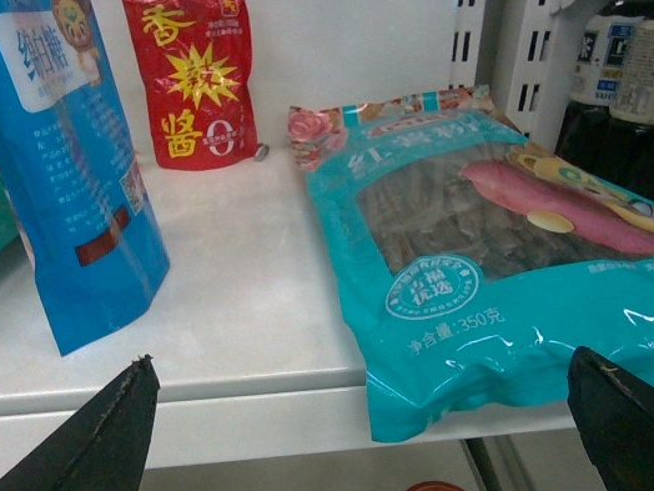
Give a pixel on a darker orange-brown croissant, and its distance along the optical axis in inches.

I don't see any darker orange-brown croissant in this image.

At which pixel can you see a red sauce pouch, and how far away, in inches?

column 189, row 75, 17 inches

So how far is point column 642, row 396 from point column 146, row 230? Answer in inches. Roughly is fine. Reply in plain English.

~10 inches

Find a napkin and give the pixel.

I can't see the napkin here.

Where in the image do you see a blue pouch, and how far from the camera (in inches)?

column 60, row 144, 8 inches

